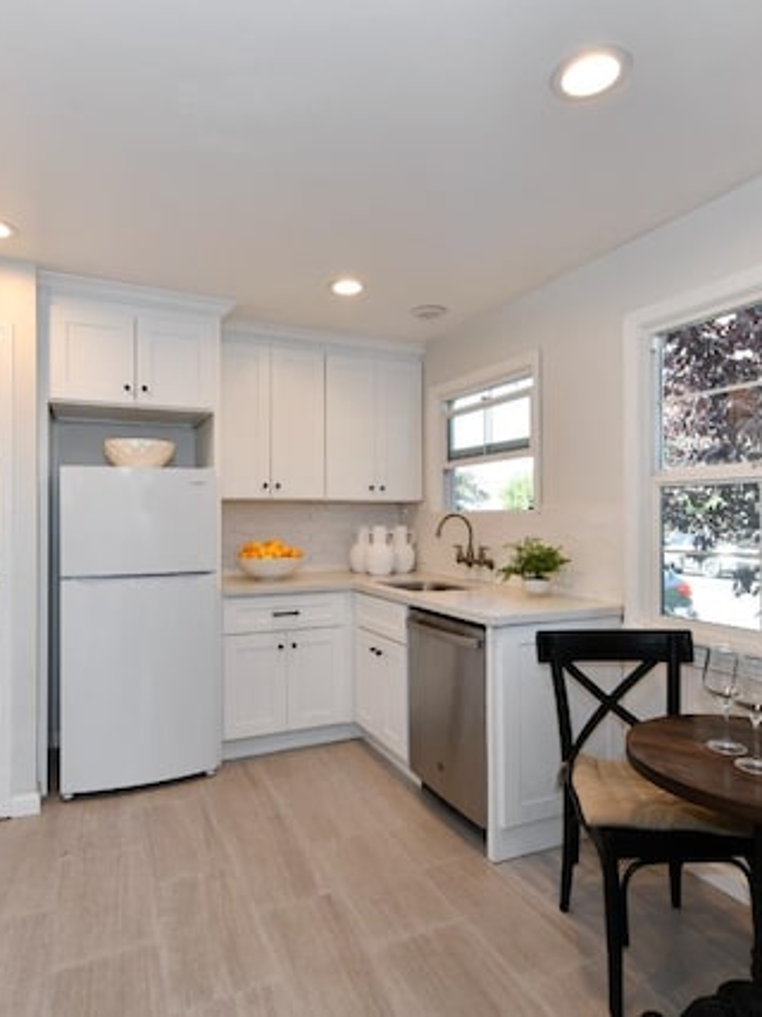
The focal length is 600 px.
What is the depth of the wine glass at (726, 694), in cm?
156.2
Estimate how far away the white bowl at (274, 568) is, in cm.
344.9
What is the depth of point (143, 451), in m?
2.986
